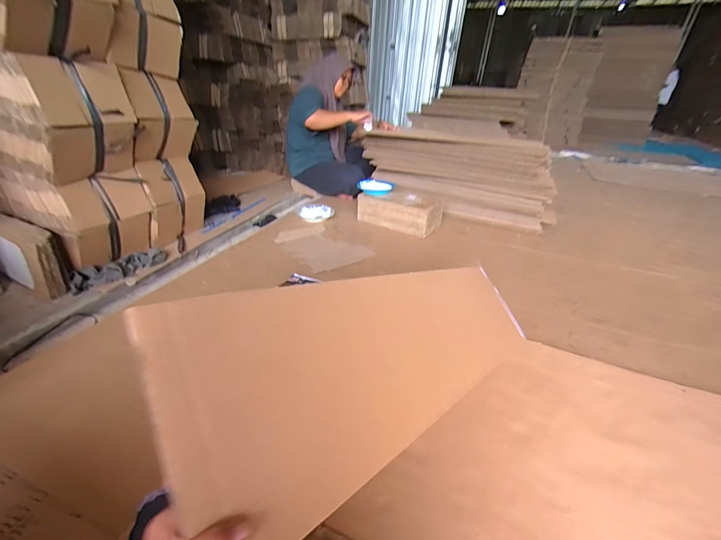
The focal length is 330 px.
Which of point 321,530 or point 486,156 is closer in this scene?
point 321,530

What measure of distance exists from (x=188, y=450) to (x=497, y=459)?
0.625 metres

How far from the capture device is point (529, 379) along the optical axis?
34.47 inches

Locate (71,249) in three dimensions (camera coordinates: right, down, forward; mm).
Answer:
(-962, -69, 1101)

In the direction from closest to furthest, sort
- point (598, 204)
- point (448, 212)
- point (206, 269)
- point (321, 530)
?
1. point (321, 530)
2. point (206, 269)
3. point (448, 212)
4. point (598, 204)

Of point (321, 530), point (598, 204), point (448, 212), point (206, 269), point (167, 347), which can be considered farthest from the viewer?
point (598, 204)

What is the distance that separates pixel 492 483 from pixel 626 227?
1.768 meters

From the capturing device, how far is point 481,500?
61.4 cm

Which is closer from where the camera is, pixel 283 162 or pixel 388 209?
pixel 388 209

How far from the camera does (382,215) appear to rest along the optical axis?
5.462 feet

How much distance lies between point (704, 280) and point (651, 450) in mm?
1088

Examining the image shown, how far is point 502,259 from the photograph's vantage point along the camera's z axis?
144.4 cm

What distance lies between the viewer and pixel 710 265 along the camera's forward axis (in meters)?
1.463

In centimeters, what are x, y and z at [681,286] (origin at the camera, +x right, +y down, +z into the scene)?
(129.3, 6.5, 133.5)

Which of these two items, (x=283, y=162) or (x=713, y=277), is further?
(x=283, y=162)

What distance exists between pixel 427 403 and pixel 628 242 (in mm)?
1685

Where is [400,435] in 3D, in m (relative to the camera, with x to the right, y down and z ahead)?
(0.055, 0.229, 0.458)

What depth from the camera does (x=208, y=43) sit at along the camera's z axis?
2168 mm

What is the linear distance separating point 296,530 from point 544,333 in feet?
3.151

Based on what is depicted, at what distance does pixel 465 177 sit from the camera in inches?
67.67

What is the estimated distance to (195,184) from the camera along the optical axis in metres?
1.488

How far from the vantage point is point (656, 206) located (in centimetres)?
207.9

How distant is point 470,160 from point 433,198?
280 mm
